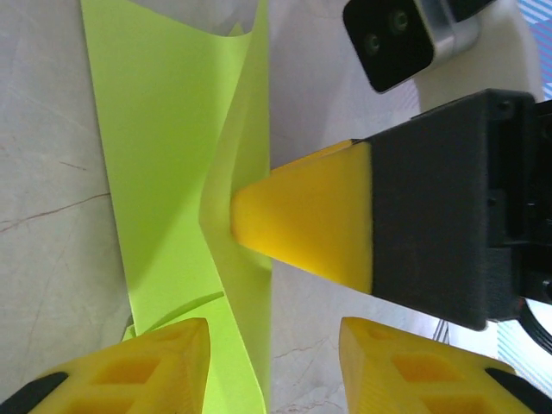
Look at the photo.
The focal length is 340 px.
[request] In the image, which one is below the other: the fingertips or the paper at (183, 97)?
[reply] In the image, the fingertips are below the paper at (183, 97).
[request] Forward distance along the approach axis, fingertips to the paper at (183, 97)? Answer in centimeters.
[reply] Approx. 5.5 cm.
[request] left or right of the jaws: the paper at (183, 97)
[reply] Left, I think.
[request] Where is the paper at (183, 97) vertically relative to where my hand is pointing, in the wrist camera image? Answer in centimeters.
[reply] Nudge it 5.6 cm up.
